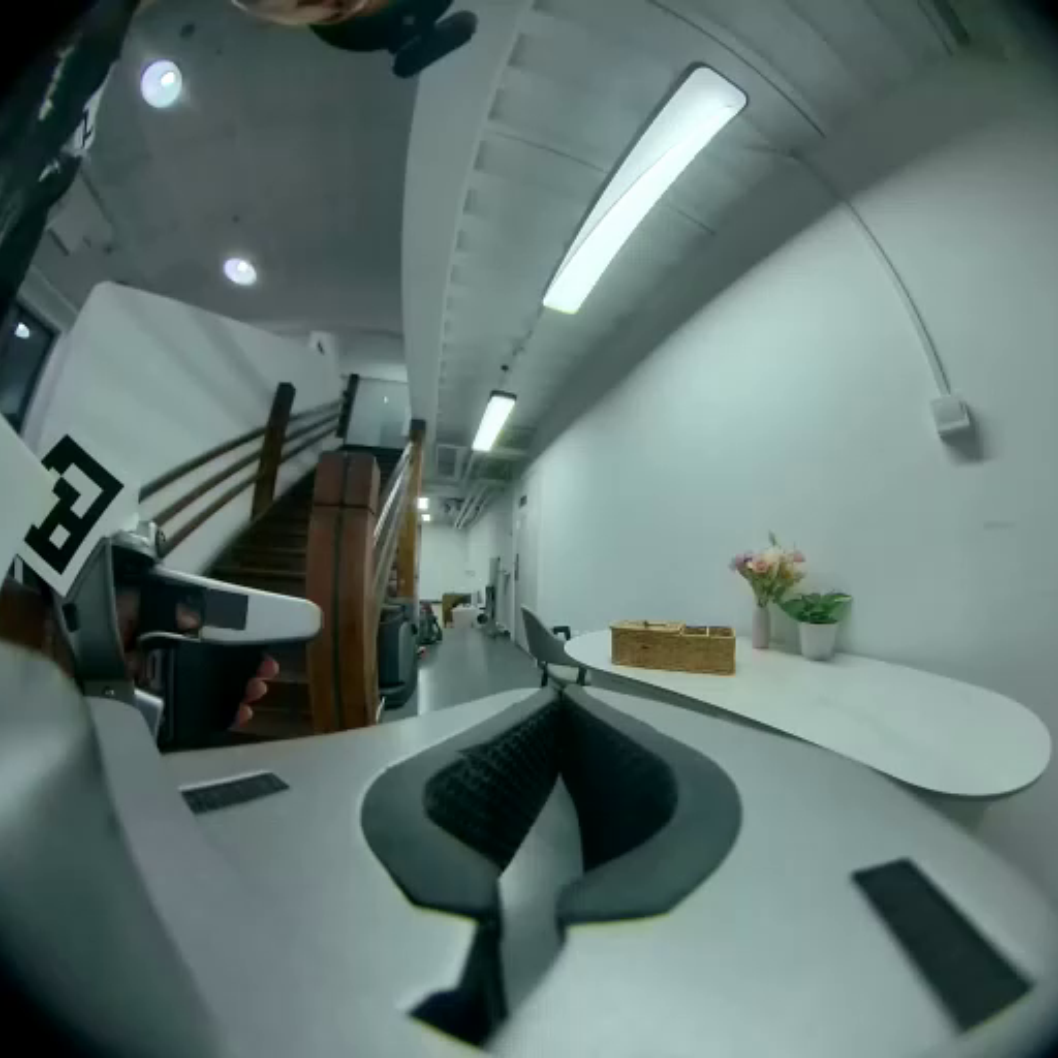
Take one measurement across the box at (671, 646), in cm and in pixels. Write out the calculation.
Actual span ≈ 30.5 cm
Edge pixels: (613, 642), (735, 651)
Apparent span = √((735 − 613)² + (651 − 642)²) = 122 px
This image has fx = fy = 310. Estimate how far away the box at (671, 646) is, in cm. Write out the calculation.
Depth = focal length × actual span / apparent span = 310 × 30.5 / 122 = 77.5 cm
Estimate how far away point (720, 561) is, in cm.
116.1
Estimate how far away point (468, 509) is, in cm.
471.5
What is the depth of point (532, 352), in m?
2.212
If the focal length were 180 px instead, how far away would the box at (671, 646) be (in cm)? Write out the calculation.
Depth = focal length × actual span / apparent span = 180 × 30.5 / 122 = 45.0 cm
